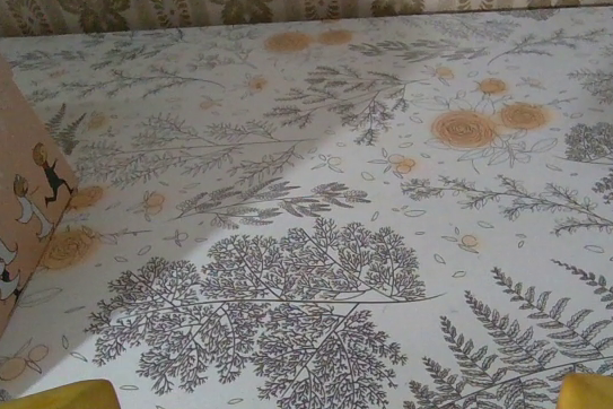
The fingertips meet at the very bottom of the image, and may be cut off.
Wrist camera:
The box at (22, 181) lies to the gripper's left.
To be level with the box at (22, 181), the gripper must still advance 0.142 m.
